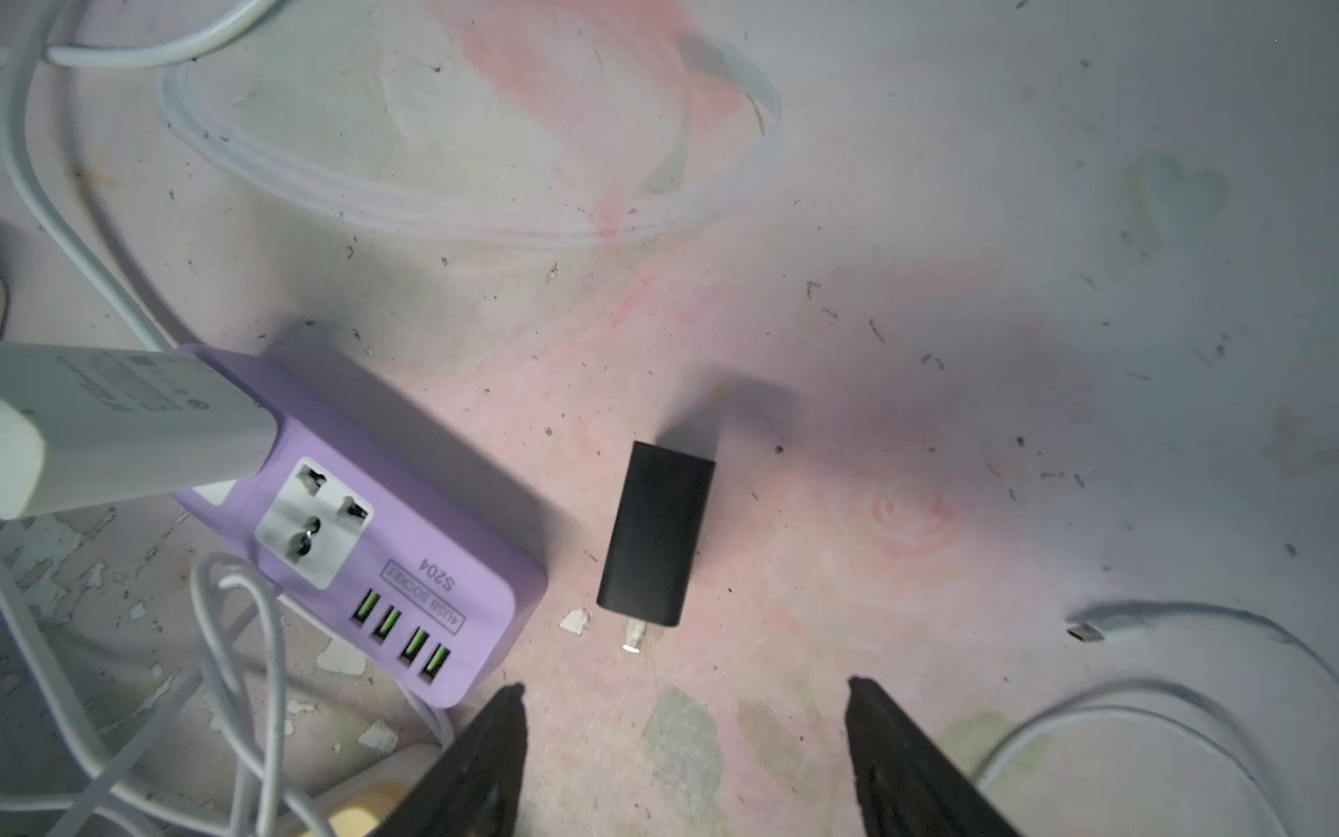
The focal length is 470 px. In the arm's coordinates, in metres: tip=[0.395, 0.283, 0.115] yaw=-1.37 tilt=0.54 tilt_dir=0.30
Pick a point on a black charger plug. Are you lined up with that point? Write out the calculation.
Black charger plug: pixel (655, 536)
Going straight down, the gripper lands at: (692, 586)
Gap right in the picture ≈ -0.011 m
Gap up in the picture ≈ 0.024 m
Picture right, in the arm's axes = (cos(yaw), sin(yaw)) = (cos(-1.37), sin(-1.37)) = (0.199, -0.980)
Picture up, in the arm's axes = (-sin(yaw), cos(yaw)) = (0.980, 0.199)
Move = gap right * picture right + gap up * picture up = -0.011 * (0.199, -0.980) + 0.024 * (0.980, 0.199) = (0.021, 0.016) m
New position = tip + move = (0.395, 0.283) + (0.021, 0.016) = (0.416, 0.299) m
Distance to move = sqrt(0.021^2 + 0.016^2) = 0.026 m
Lined up (within 0.02 m)? 0.026 >= 0.02, so no
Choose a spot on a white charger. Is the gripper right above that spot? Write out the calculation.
White charger: pixel (122, 428)
Going straight down, the gripper lands at: (692, 586)
Gap right in the picture ≈ -0.153 m
Gap up in the picture ≈ 0.052 m
Picture right, in the arm's axes = (cos(yaw), sin(yaw)) = (cos(-1.37), sin(-1.37)) = (0.199, -0.980)
Picture up, in the arm's axes = (-sin(yaw), cos(yaw)) = (0.980, 0.199)
Move = gap right * picture right + gap up * picture up = -0.153 * (0.199, -0.980) + 0.052 * (0.980, 0.199) = (0.021, 0.160) m
New position = tip + move = (0.395, 0.283) + (0.021, 0.160) = (0.416, 0.443) m
Distance to move = sqrt(0.021^2 + 0.160^2) = 0.161 m
Lined up (within 0.02 m)? 0.161 >= 0.02, so no
